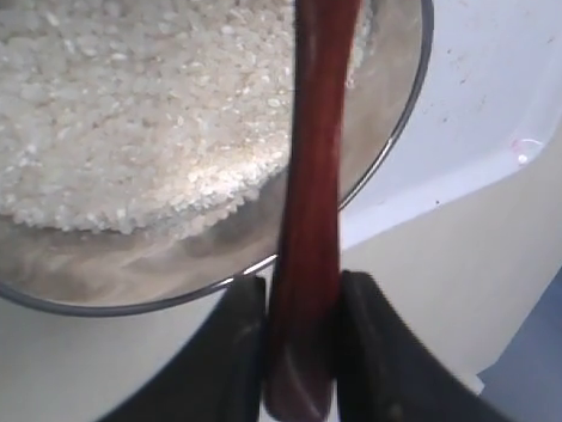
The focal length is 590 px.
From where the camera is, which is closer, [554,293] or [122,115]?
[122,115]

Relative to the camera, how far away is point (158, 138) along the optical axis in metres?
0.183

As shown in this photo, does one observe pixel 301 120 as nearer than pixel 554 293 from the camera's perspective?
Yes

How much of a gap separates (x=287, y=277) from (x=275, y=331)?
0.036ft

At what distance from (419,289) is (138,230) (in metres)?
0.331

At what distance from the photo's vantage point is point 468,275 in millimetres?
524

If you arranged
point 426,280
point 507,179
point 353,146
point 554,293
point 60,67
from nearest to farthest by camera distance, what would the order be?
1. point 60,67
2. point 353,146
3. point 507,179
4. point 426,280
5. point 554,293

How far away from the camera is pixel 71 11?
136mm

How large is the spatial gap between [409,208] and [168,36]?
235 mm

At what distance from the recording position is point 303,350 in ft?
0.364

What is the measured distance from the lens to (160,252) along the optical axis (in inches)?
8.26

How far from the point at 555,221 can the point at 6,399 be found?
0.464m

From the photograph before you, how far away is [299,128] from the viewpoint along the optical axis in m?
0.098

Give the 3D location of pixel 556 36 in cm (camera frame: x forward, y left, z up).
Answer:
(32.3, -15.7, 9.9)

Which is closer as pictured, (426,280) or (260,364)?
(260,364)

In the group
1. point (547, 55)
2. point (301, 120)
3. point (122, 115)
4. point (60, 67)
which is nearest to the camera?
point (301, 120)

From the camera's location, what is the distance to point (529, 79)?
0.342 meters

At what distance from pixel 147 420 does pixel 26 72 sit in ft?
0.327

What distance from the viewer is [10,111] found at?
14.3 centimetres

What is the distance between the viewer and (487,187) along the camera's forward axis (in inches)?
16.58

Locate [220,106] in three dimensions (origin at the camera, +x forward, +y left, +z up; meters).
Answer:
(0.190, 0.020, 0.034)

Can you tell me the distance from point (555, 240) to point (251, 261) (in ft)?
1.533

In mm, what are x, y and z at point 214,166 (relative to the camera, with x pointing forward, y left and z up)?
(201, 23, 15)
